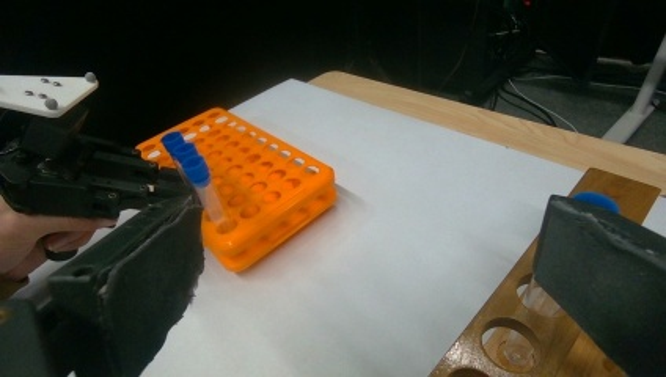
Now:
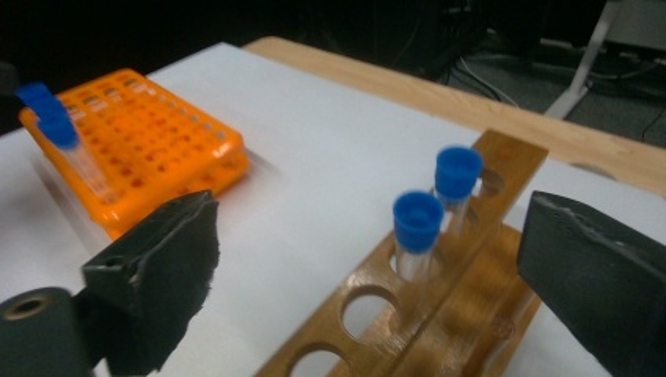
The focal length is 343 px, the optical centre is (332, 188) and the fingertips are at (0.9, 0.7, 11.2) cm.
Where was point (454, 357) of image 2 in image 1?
out of view
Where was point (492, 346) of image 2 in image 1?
out of view
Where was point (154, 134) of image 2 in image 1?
[253, 168]
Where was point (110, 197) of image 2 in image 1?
[225, 226]
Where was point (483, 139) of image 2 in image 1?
[587, 177]
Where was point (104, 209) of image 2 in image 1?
[220, 237]
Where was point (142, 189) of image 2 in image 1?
[250, 219]
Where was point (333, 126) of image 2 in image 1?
[411, 158]
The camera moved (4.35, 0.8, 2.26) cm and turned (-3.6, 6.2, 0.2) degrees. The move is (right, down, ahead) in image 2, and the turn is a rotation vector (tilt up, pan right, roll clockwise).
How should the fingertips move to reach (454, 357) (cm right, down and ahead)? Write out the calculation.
In image 1: out of view, so can't triangulate
Depth ≈ 18.0 cm
Right of the camera ≈ 6.5 cm
Down from the camera ≈ 9.0 cm
From the fingertips = (right, down, depth) - fingertips = (6.5, 9.0, 18.0) - (0.9, 0.7, 11.2) = (5.6, 8.3, 6.8) cm
Would the fingertips close on that exact spot? no
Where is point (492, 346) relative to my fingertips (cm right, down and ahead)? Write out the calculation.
In image 1: out of view, so can't triangulate
Depth ≈ 18.1 cm
Right of the camera ≈ 8.5 cm
Down from the camera ≈ 8.5 cm
From the fingertips = (right, down, depth) - fingertips = (8.5, 8.5, 18.1) - (0.9, 0.7, 11.2) = (7.6, 7.8, 6.9) cm
Would the fingertips close on that exact spot? no
